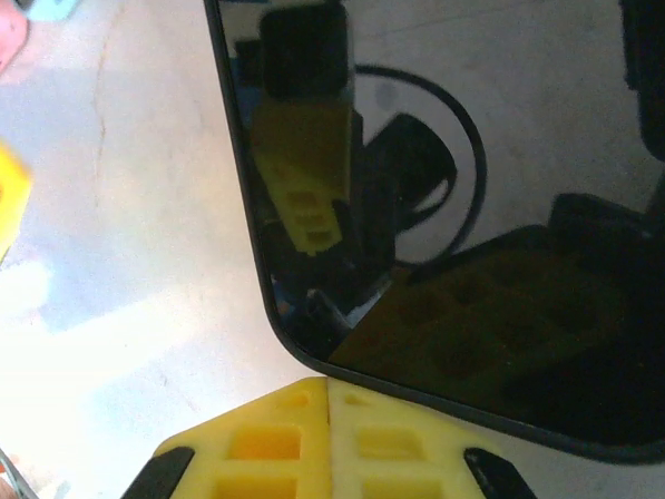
Query: Find the real distance, not the image one, between point column 659, row 483 and point column 633, row 436. In inches, please.
Result: about 0.5 inches
Query: Need the farther of point column 659, row 483 and point column 219, row 162 from the camera.
Result: point column 219, row 162
Query: Give me the range from the camera to point column 431, row 273. In inches, please.
Result: about 2.8 inches
Query: Find the distance between point column 95, row 438 and the camera. In inches, please.
Result: about 9.7 inches
Query: What's the camera depth reading for point column 633, row 436, in inches?
Result: about 2.3 inches
